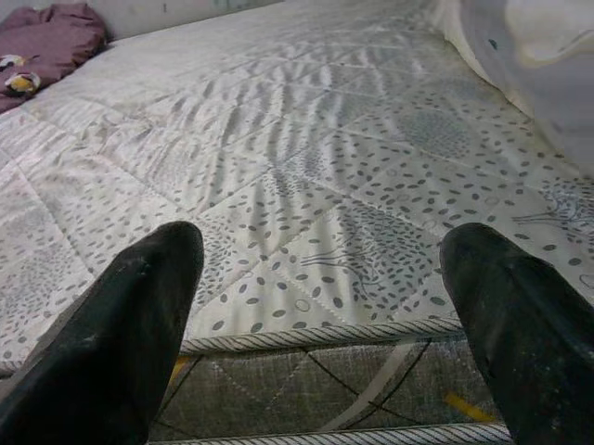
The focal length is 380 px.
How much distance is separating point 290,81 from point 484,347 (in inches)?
23.55

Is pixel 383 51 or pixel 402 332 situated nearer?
pixel 402 332

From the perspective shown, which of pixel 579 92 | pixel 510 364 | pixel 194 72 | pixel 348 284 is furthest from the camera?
pixel 194 72

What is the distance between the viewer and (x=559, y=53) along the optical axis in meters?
0.331

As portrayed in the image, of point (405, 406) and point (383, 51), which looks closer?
point (405, 406)

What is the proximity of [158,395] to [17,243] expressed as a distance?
0.418m

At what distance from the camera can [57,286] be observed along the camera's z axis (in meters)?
0.326

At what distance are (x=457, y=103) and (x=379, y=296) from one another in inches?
12.03

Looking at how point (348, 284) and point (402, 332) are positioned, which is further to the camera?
point (348, 284)

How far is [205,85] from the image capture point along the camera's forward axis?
69.5 centimetres

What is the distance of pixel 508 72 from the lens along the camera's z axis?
42.5 cm

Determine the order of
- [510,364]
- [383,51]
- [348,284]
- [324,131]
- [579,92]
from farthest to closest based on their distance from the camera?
[383,51] → [324,131] → [579,92] → [348,284] → [510,364]

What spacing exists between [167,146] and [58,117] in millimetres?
391

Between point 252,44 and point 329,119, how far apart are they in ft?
1.719

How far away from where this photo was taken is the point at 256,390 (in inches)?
9.41

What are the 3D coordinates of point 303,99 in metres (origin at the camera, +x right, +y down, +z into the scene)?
(0.006, -0.175, 0.542)

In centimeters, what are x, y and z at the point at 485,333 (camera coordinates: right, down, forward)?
(3.9, 2.3, 7.9)

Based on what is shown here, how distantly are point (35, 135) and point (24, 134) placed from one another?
0.041 m

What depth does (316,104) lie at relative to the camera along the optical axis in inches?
20.44

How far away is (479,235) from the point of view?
0.090 m

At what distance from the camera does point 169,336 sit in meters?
0.080

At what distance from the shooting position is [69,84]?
0.962 m

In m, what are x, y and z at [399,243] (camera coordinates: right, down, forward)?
(0.074, 0.015, 0.277)
